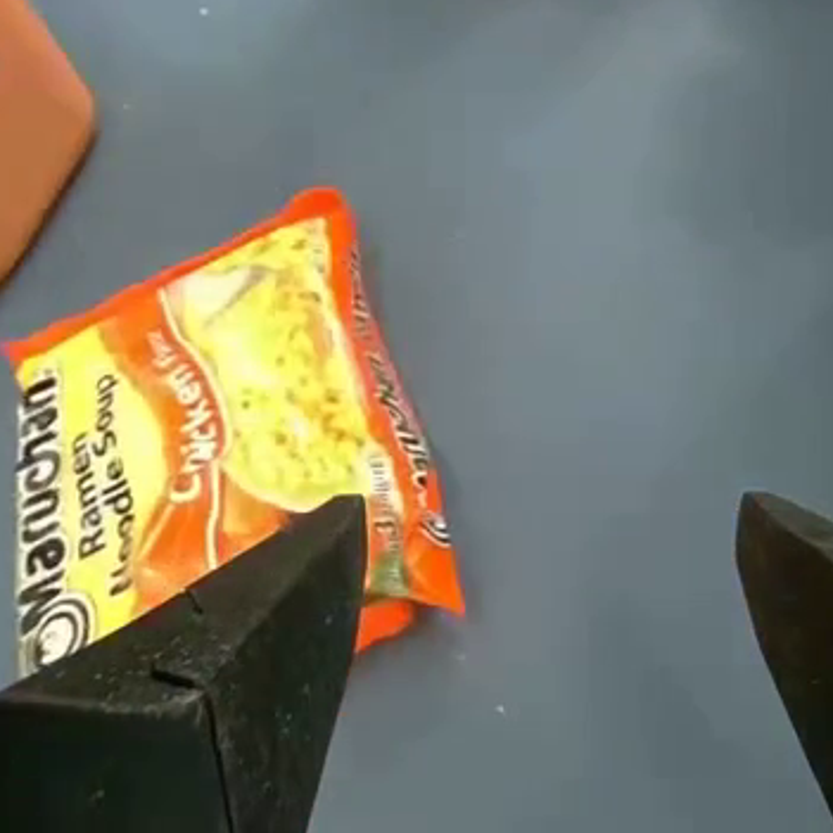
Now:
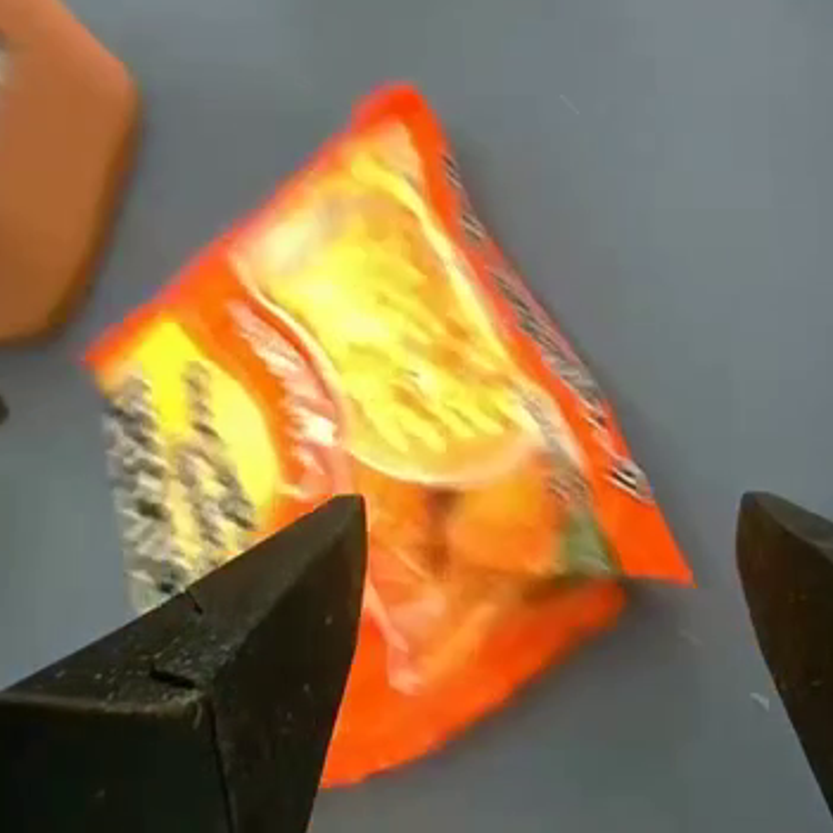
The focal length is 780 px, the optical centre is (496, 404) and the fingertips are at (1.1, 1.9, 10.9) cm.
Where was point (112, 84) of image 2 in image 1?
[78, 108]
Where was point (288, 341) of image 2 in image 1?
[194, 375]
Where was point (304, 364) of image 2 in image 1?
[203, 396]
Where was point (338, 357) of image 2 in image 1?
[232, 396]
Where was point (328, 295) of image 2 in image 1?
[235, 346]
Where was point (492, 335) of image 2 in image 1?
[357, 404]
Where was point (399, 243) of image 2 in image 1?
[301, 316]
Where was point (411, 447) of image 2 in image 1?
[278, 478]
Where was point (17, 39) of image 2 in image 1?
out of view
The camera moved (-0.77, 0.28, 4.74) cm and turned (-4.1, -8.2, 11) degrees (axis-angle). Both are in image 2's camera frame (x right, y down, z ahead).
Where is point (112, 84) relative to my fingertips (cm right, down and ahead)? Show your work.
Match in image 1: (78, 108)
Lens distortion: small
With the camera's turn undone = (78, 108) rotated by (4.1, 8.2, -11) degrees = (153, 138)
Disparity in y = 138 − 84 = 54 px
Pixels from centre = 138 − 404 = -266 px
Depth = (focal length × move down − pixels from centre × move ahead) ÷ disparity = (780 × 0.28 − (-266) × 4.74) ÷ 54 = (218.4 − (-1260.84)) ÷ 54 = 1479.24 ÷ 54 = 27.4 cm
Right of the camera ≈ -13.7 cm
Down from the camera ≈ -11.4 cm
Offset = (right, down, depth) − fingertips = (-13.7, -11.4, 27.4) − (1.1, 1.9, 10.9) = (-14.8, -13.3, 16.5) cm
Is that point where the fingertips would close? no
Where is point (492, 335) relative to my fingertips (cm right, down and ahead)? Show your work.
Match in image 1: (357, 404)
Lens distortion: small
With the camera's turn undone = (357, 404) rotated by (4.1, 8.2, -11) degrees = (467, 364)
Disparity in y = 364 − 335 = 29 px
Pixels from centre = 364 − 404 = -40 px
Depth = (focal length × move down − pixels from centre × move ahead) ÷ disparity = (780 × 0.28 − (-40) × 4.74) ÷ 29 = (218.4 − (-189.6)) ÷ 29 = 408 ÷ 29 = 14.1 cm
Right of the camera = (x − centre x) × depth ÷ focal length = (492 − 496) × 14.1 ÷ 780 = -0.1 cm
Down from the camera = (y − centre y) × depth ÷ focal length = (335 − 404) × 14.1 ÷ 780 = -1.2 cm
Offset = (right, down, depth) − fingertips = (-0.1, -1.2, 14.1) − (1.1, 1.9, 10.9) = (-1.2, -3.1, 3.2) cm
Is that point where the fingertips would close? no
